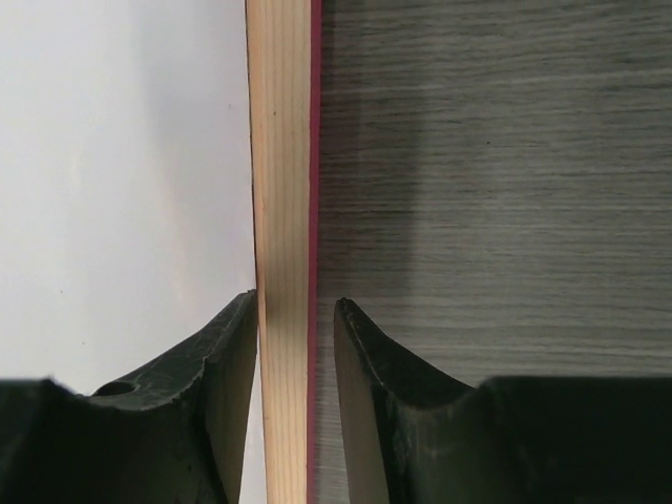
I'd like to know which is nearer the camera: the surface at (98,363) or the surface at (504,436).
=> The surface at (504,436).
I'd like to know which is nearer the camera: the surface at (125,305) or the surface at (22,54).
=> The surface at (22,54).
I'd like to know which is nearer the camera: the surface at (603,50) or the surface at (334,475).
=> The surface at (603,50).
What's the distance to the surface at (119,314) from the camera position? No need to be exact.
=> Somewhere near 182 mm.
Distance between the surface at (334,475) and the surface at (504,436) please
No need to be exact.
=> The distance is about 186 mm.
how far is it the surface at (98,363) to the surface at (22,54)
No need to be exact.
=> Just about 127 mm.
Please compute the straight-line distance between the surface at (603,50) and the surface at (119,314). No need to be exact.
=> That's roughly 191 mm.
